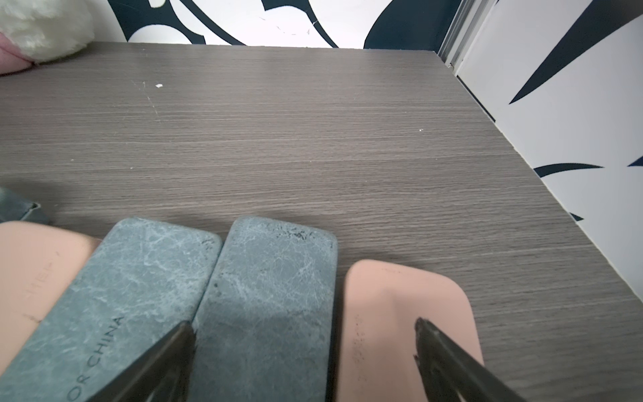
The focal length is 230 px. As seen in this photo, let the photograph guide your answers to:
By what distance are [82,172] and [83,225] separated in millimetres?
56

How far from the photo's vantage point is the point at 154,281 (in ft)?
0.375

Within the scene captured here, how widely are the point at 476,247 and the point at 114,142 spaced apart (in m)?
0.325

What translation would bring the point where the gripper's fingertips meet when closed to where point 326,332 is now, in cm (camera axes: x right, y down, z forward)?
(0.6, 0.5, 0.9)

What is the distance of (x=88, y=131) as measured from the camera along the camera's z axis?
0.219 metres

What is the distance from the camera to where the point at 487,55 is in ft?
1.129

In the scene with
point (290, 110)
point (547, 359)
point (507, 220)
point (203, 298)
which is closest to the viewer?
point (203, 298)

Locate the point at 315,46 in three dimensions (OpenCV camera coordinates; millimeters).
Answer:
(7, -240, 372)

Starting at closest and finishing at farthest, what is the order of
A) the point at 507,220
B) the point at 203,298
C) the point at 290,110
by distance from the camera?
the point at 203,298
the point at 507,220
the point at 290,110

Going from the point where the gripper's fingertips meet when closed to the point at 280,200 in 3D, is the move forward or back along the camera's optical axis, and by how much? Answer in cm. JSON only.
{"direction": "forward", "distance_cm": 8.9}

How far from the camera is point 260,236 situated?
131mm

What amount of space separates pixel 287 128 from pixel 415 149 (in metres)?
0.135

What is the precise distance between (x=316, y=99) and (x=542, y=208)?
24.4 cm

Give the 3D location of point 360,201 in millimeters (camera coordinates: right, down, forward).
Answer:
(41, 0, 188)

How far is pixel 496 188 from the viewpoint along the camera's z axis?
0.209 m

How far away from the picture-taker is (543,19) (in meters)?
0.280

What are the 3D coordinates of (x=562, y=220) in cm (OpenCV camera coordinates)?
(21.7, 1.5, 19.4)

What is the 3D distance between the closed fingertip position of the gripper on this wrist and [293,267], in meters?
0.033

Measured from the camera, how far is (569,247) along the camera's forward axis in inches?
7.00

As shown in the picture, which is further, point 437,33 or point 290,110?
point 437,33

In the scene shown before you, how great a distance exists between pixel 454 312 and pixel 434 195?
108mm

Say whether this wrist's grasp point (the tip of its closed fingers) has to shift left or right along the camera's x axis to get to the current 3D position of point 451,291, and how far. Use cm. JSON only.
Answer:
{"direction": "right", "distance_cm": 7.4}

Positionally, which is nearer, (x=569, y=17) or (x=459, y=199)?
(x=459, y=199)

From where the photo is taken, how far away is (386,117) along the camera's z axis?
0.857 ft

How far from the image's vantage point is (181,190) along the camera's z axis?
0.604 feet

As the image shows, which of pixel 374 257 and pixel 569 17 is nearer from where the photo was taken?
pixel 374 257
